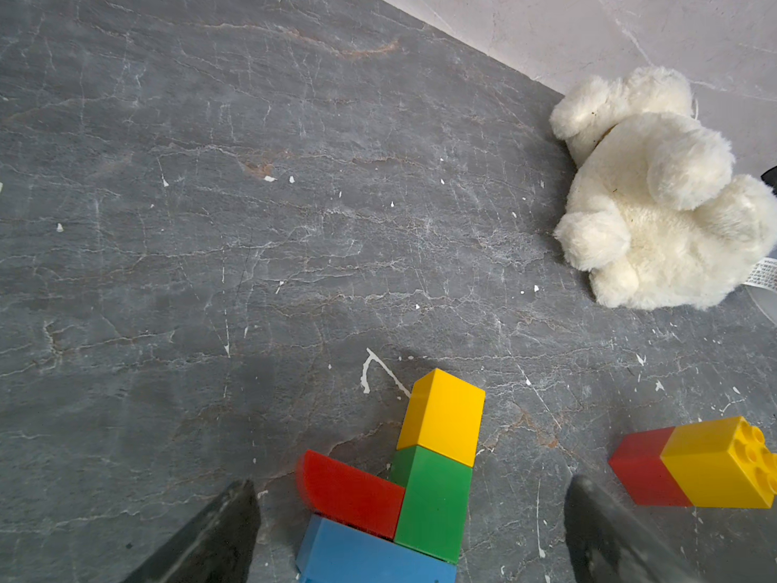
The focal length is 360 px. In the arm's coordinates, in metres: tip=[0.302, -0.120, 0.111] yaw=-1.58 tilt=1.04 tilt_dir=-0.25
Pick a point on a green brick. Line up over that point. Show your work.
Green brick: at (434, 478)
Where the gripper would land: (351, 510)
Offset right in the picture ≈ 0.039 m
Offset up in the picture ≈ 0.012 m
Picture right, in the arm's axes = (cos(yaw), sin(yaw)) = (cos(-1.58), sin(-1.58)) = (-0.009, -1.000)
Picture up, in the arm's axes = (-sin(yaw), cos(yaw)) = (1.000, -0.009)
Move = offset right * picture right + offset up * picture up = 0.039 * (-0.009, -1.000) + 0.012 * (1.000, -0.009) = (0.012, -0.039) m
New position = tip + move = (0.302, -0.120) + (0.012, -0.039) = (0.314, -0.159) m
Length of the move = sqrt(0.012^2 + (-0.039)^2) = 0.041 m
Lined up before moving (within 0.02 m)? 0.041 >= 0.02, so no
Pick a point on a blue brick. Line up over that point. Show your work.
Blue brick: at (385, 577)
Where the gripper would land: (351, 510)
Offset right in the picture ≈ 0.017 m
Offset up in the picture ≈ -0.023 m
Picture right, in the arm's axes = (cos(yaw), sin(yaw)) = (cos(-1.58), sin(-1.58)) = (-0.009, -1.000)
Picture up, in the arm's axes = (-sin(yaw), cos(yaw)) = (1.000, -0.009)
Move = offset right * picture right + offset up * picture up = 0.017 * (-0.009, -1.000) + (-0.023) * (1.000, -0.009) = (-0.023, -0.017) m
New position = tip + move = (0.302, -0.120) + (-0.023, -0.017) = (0.279, -0.137) m
Length of the move = sqrt((-0.023)^2 + (-0.017)^2) = 0.029 m
Lined up before moving (within 0.02 m)? 0.029 >= 0.02, so no
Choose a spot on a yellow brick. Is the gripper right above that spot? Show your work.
Yellow brick: at (441, 425)
Where the gripper would land: (351, 510)
Offset right in the picture ≈ 0.043 m
Offset up in the picture ≈ 0.035 m
Picture right, in the arm's axes = (cos(yaw), sin(yaw)) = (cos(-1.58), sin(-1.58)) = (-0.009, -1.000)
Picture up, in the arm's axes = (-sin(yaw), cos(yaw)) = (1.000, -0.009)
Move = offset right * picture right + offset up * picture up = 0.043 * (-0.009, -1.000) + 0.035 * (1.000, -0.009) = (0.035, -0.043) m
New position = tip + move = (0.302, -0.120) + (0.035, -0.043) = (0.337, -0.163) m
Length of the move = sqrt(0.035^2 + (-0.043)^2) = 0.055 m
Lined up (within 0.02 m)? 0.055 >= 0.02, so no
